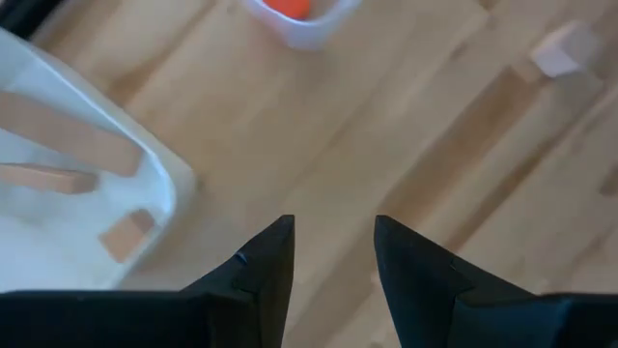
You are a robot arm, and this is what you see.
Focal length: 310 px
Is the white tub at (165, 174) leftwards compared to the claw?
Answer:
Yes
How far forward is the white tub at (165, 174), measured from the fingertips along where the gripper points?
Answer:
99 millimetres
